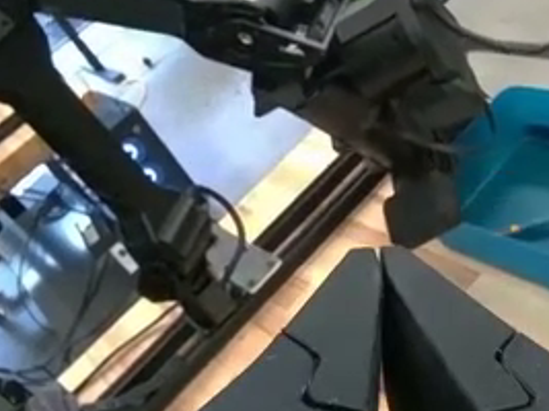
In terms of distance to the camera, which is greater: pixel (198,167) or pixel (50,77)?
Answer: Pixel (198,167).
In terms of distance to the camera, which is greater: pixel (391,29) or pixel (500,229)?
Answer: Pixel (500,229).
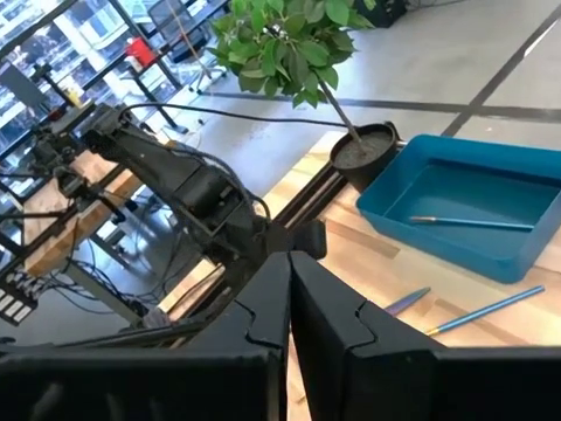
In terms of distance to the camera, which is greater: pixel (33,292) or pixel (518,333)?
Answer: Pixel (33,292).
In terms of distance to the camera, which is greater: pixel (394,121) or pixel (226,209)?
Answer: Pixel (394,121).
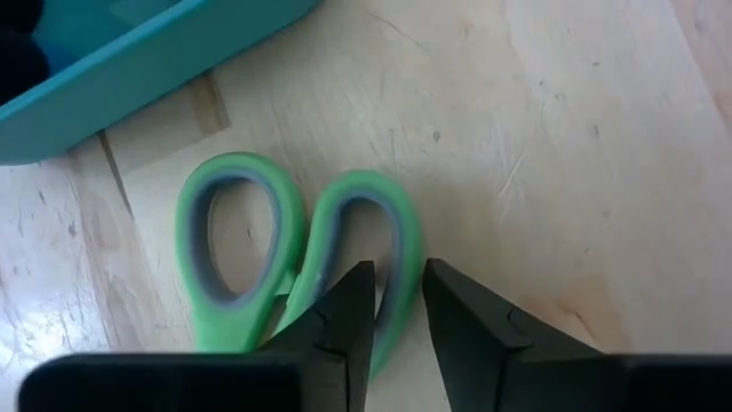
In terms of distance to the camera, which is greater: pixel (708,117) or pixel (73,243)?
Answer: Pixel (73,243).
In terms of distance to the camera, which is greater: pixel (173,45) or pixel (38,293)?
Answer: Pixel (38,293).
